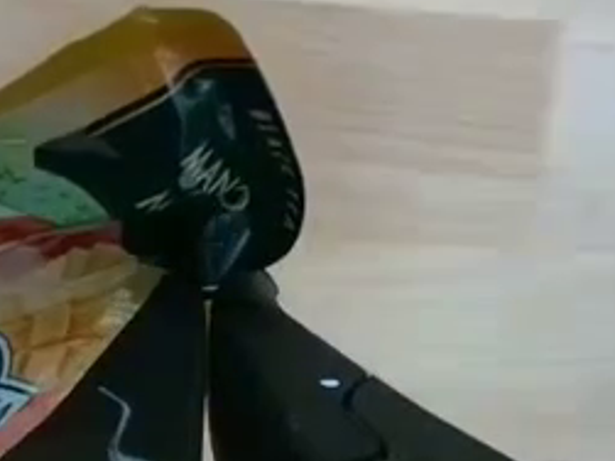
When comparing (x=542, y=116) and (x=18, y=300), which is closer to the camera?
(x=18, y=300)

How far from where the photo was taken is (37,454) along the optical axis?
0.059m

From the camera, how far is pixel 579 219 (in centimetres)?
16.8

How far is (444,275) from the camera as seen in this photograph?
0.538 feet

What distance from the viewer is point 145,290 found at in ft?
0.340

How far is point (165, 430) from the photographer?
6.5cm

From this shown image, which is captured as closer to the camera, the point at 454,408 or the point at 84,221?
the point at 84,221

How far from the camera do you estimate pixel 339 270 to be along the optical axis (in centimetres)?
15.8

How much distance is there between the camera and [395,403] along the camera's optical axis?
7.4 centimetres

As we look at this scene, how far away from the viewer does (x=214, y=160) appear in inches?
3.73

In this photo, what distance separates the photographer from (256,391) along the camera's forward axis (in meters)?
0.078

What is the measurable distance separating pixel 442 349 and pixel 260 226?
7.9 centimetres

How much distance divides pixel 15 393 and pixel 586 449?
0.125m

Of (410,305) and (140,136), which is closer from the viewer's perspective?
(140,136)

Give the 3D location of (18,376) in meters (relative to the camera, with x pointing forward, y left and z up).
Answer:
(0.106, 0.040, -0.020)

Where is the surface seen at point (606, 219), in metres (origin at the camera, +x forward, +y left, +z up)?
(0.169, -0.056, 0.003)

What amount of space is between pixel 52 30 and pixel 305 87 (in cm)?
4.6

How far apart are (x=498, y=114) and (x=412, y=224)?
0.026 m

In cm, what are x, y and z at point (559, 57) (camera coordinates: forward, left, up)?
(15.8, -4.5, 3.2)

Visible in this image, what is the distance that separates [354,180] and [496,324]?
42mm

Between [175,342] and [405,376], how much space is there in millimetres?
93
